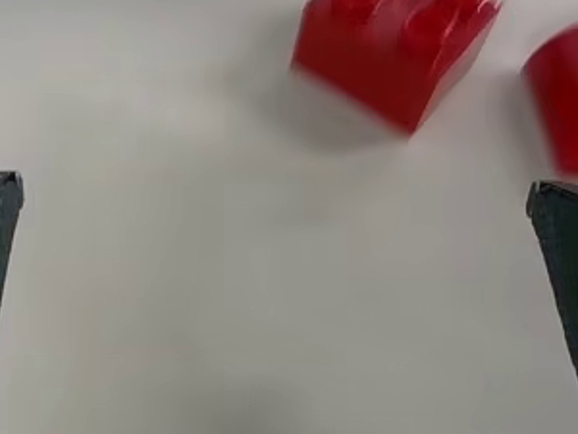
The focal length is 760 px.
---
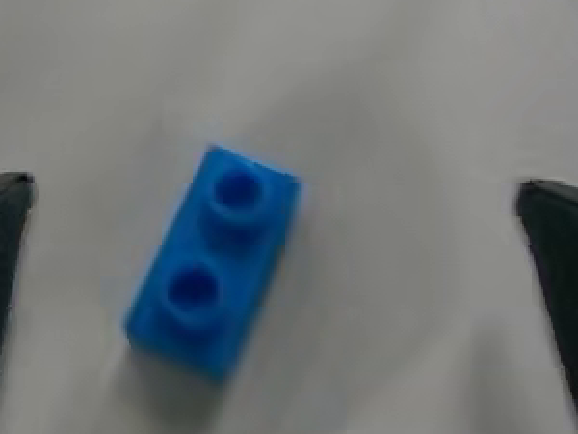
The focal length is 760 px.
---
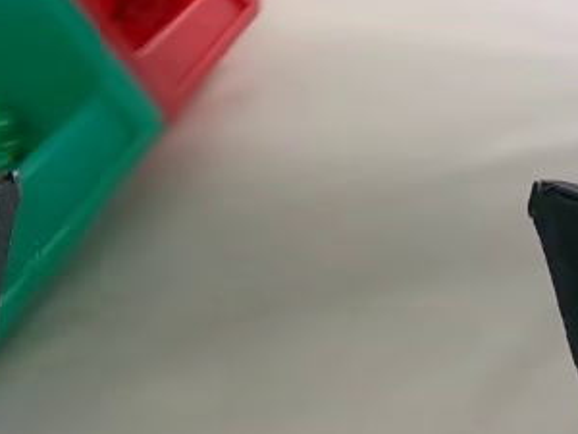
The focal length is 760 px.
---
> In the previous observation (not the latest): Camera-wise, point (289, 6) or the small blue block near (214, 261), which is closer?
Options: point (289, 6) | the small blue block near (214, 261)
the small blue block near (214, 261)
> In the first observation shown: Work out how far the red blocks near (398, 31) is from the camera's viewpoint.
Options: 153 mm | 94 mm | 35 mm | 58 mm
153 mm
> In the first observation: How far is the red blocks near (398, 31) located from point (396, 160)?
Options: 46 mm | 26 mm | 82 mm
26 mm
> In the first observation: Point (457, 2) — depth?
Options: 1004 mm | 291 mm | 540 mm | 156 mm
156 mm
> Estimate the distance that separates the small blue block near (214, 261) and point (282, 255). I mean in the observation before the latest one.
12 mm.
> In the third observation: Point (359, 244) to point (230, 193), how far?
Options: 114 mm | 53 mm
53 mm
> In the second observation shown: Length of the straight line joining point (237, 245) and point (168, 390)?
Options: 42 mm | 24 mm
24 mm
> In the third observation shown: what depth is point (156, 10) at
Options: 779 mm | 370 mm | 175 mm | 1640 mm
370 mm
